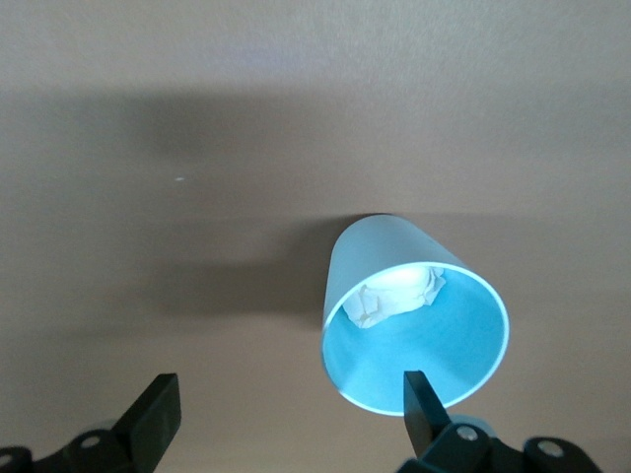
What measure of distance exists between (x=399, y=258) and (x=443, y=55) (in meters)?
0.104

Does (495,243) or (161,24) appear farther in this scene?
(495,243)

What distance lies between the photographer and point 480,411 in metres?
0.277

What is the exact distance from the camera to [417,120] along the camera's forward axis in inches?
7.49

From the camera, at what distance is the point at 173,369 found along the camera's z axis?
0.823ft

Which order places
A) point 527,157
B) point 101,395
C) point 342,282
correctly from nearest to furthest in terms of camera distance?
point 342,282 < point 527,157 < point 101,395

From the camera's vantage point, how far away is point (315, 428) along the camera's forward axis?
278 mm

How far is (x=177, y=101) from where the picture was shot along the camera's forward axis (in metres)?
0.183

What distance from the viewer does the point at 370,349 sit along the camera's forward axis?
0.638 ft

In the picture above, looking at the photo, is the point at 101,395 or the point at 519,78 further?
the point at 101,395

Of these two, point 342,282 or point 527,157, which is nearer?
point 342,282

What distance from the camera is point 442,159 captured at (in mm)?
199

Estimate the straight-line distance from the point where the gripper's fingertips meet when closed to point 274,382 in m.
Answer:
0.104

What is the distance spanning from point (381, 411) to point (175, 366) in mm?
149

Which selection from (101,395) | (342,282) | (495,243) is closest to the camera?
(342,282)

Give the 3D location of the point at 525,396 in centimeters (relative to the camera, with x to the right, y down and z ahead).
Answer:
(15.0, 11.4, 27.2)

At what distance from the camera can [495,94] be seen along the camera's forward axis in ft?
0.611

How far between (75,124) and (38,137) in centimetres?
2.0

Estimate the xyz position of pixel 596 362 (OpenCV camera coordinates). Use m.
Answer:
(0.192, 0.086, 0.261)

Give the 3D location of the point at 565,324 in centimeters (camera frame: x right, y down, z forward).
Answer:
(16.1, 5.7, 24.6)

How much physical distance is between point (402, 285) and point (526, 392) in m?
0.149

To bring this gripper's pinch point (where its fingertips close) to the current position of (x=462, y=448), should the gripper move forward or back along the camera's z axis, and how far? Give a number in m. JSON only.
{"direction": "back", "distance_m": 0.066}

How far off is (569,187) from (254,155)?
171mm

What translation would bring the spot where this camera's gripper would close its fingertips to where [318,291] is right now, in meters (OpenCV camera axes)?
(0.011, -0.028, 0.066)

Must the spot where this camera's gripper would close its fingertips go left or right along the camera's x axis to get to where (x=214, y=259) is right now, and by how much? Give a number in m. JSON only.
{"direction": "left", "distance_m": 0.048}

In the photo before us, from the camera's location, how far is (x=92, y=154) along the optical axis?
0.192 meters

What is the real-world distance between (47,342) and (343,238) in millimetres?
199
